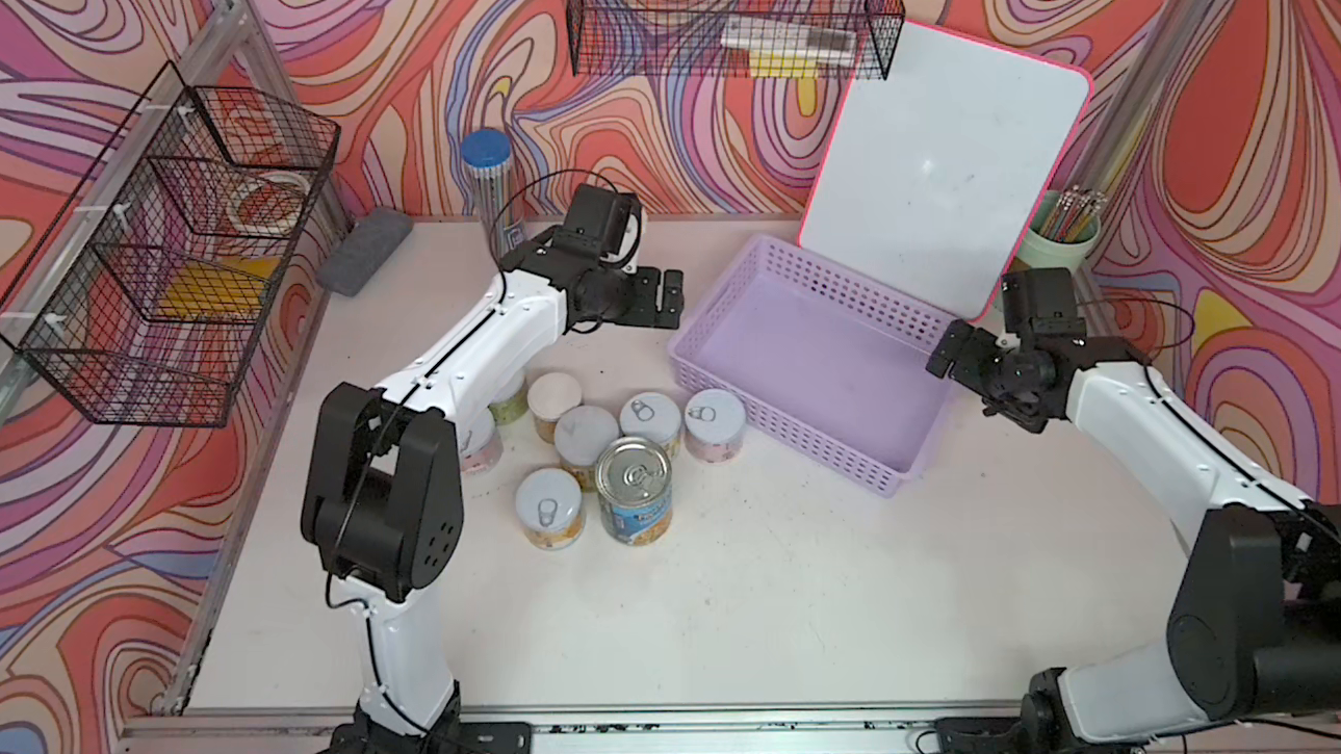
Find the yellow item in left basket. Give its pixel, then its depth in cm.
(215, 287), 72.6 cm
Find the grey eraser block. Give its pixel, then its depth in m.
(360, 257), 1.150 m
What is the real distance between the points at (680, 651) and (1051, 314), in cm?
51.9
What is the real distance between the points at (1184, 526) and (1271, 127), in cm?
58.2
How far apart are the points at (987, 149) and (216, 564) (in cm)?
106.0
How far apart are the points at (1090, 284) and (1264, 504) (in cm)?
81.4
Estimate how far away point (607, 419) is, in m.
0.913
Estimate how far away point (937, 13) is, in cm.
100.7
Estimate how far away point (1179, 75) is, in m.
1.004
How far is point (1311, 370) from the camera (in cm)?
79.1
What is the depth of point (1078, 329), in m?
0.705
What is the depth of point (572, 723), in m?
0.787
